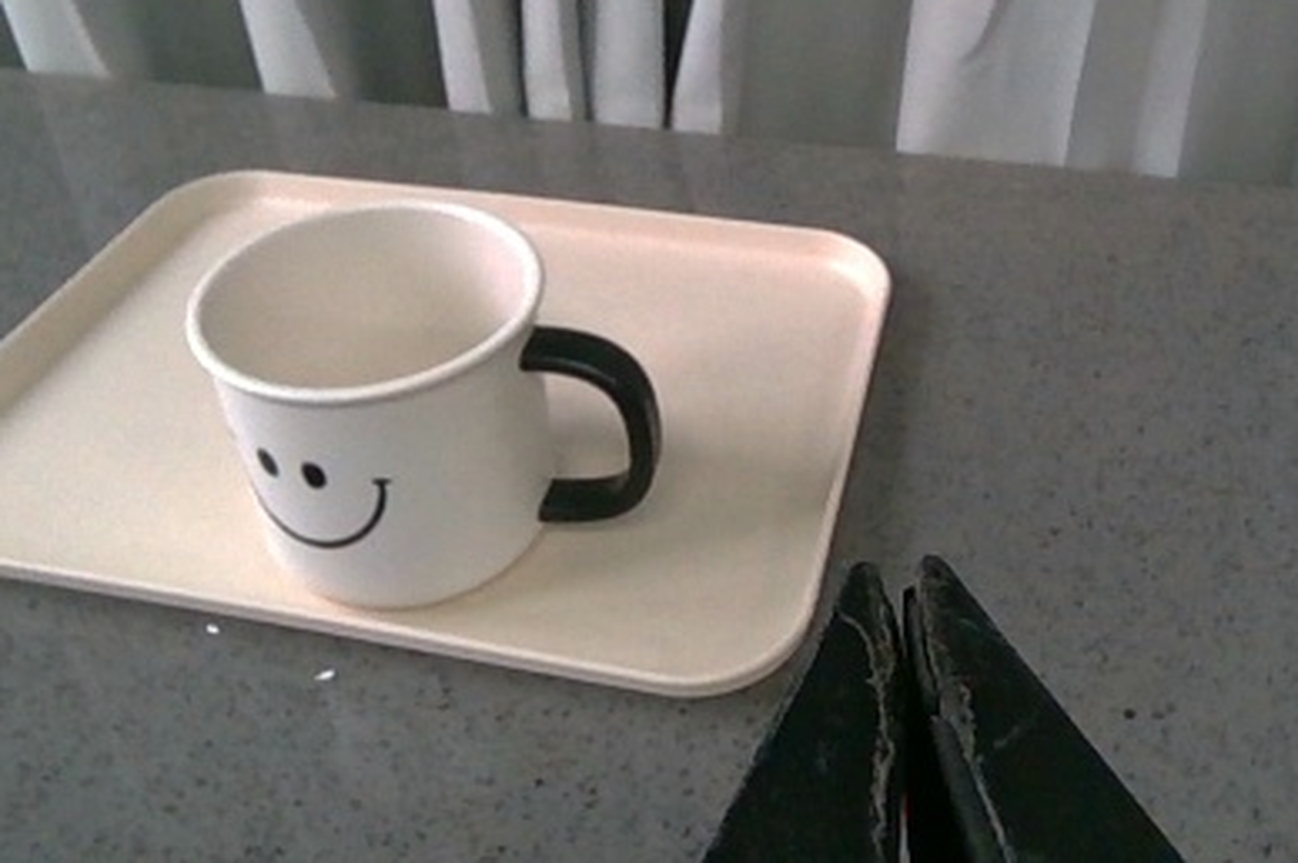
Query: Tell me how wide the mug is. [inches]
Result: 3.7 in
